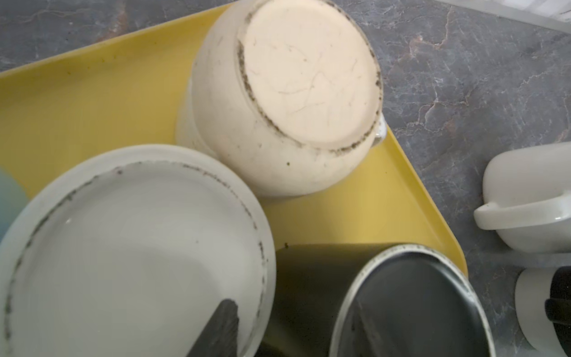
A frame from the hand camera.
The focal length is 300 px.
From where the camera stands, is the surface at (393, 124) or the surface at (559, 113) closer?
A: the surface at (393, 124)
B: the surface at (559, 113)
A
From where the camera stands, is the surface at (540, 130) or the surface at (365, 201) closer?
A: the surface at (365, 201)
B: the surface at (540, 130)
A
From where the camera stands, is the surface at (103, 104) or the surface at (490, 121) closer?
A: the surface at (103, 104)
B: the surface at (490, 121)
A
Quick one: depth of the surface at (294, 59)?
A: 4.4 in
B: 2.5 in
A
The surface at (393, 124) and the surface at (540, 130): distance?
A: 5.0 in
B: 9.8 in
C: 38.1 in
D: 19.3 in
B
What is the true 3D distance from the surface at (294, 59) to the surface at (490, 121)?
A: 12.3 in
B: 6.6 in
A
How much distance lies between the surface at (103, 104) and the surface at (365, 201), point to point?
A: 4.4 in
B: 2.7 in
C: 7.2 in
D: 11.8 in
C
